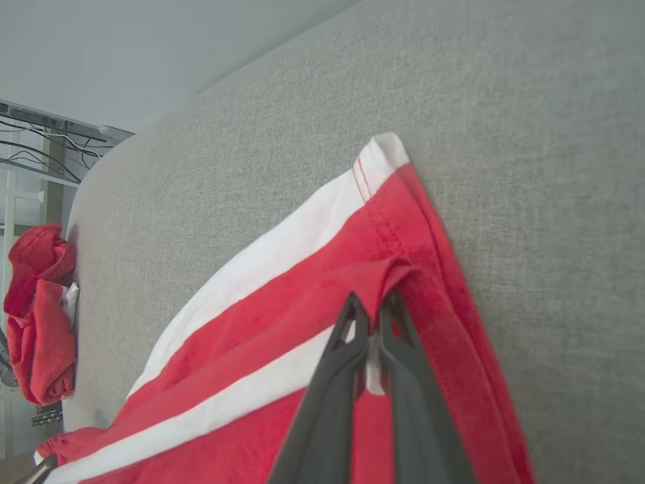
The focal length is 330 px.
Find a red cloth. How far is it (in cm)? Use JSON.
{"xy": [42, 343], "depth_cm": 35.3}
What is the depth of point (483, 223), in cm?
12.9
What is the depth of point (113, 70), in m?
0.567
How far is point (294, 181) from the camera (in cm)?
19.1
